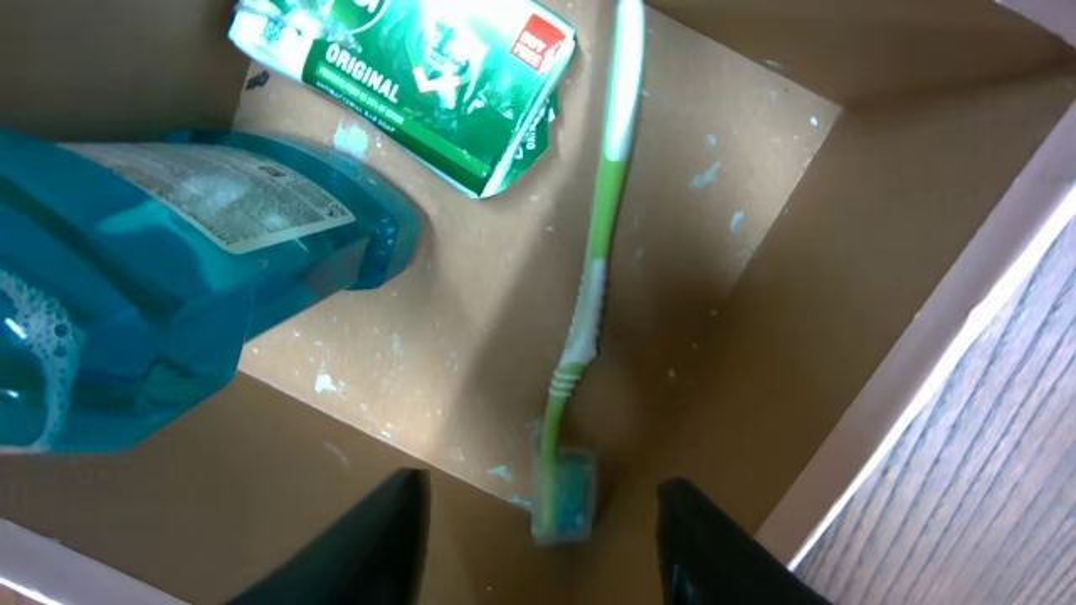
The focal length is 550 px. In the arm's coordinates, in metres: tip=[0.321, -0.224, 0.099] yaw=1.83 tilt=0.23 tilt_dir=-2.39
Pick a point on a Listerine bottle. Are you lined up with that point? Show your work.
Listerine bottle: at (180, 237)
Spot straight below the gripper: (569, 326)
Gap right in the image ≈ -0.065 m
Gap up in the image ≈ 0.043 m
Image right, in the arm's axes = (cos(yaw), sin(yaw)) = (cos(1.83), sin(1.83)) = (-0.256, 0.967)
Image up, in the arm's axes = (-sin(yaw), cos(yaw)) = (-0.967, -0.256)
Move = gap right × image right + gap up × image up = -0.065 × (-0.256, 0.967) + 0.043 × (-0.967, -0.256) = (-0.025, -0.074) m
Goal = tip + move = (0.321, -0.224) + (-0.025, -0.074) = (0.296, -0.298) m
Length of the move = √((-0.025)² + (-0.074)²) = 0.078 m
Lined up (within 0.02 m)? 0.078 ≥ 0.02, so no
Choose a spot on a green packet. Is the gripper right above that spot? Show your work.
Green packet: at (443, 68)
Spot straight below the gripper: (569, 326)
Gap right in the image ≈ -0.035 m
Gap up in the image ≈ 0.081 m
Image right, in the arm's axes = (cos(yaw), sin(yaw)) = (cos(1.83), sin(1.83)) = (-0.256, 0.967)
Image up, in the arm's axes = (-sin(yaw), cos(yaw)) = (-0.967, -0.256)
Move = gap right × image right + gap up × image up = -0.035 × (-0.256, 0.967) + 0.081 × (-0.967, -0.256) = (-0.069, -0.055) m
Goal = tip + move = (0.321, -0.224) + (-0.069, -0.055) = (0.252, -0.279) m
Length of the move = √((-0.069)² + (-0.055)²) = 0.088 m
Lined up (within 0.02 m)? 0.088 ≥ 0.02, so no
